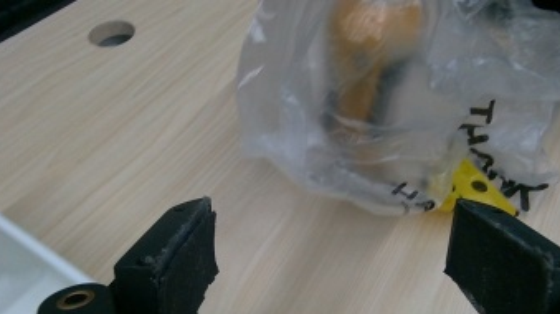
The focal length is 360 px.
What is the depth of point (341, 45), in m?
0.21
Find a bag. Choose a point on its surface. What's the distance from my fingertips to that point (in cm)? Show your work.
Where the fingertips would meet: pixel (331, 222), depth: about 11.4 cm
Bag: pixel (393, 86), depth: about 21.6 cm
Forward = object depth - fingertip depth = 21.6 - 11.4 = 10.2 cm
Right of the fingertips: about 4.7 cm
Down from the fingertips: about -7.5 cm
Total distance = sqrt(forward^2 + right^2 + down^2) = sqrt(10.2^2 + 4.7^2 + (-7.5)^2) = 13.5 cm
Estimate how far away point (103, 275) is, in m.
0.25
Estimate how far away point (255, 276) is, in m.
0.25
